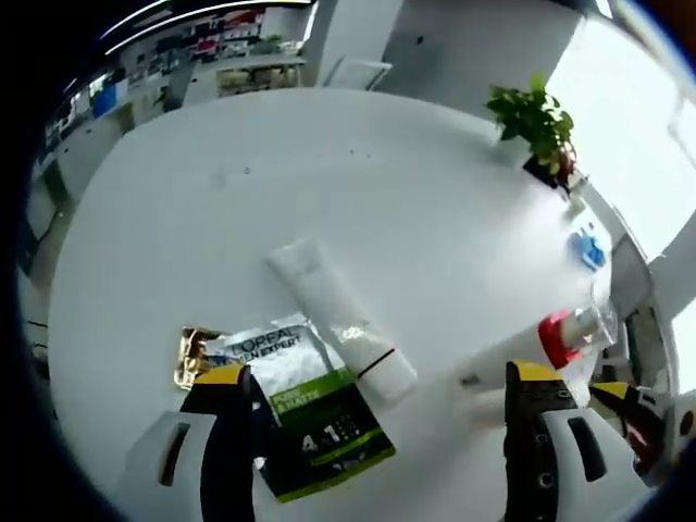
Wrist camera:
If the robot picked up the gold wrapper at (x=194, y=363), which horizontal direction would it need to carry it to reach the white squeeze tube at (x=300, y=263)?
right
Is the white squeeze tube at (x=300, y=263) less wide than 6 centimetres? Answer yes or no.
yes
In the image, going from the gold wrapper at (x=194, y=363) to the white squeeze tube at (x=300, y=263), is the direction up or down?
up
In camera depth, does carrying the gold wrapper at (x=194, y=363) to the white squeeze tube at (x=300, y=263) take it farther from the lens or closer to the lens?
farther
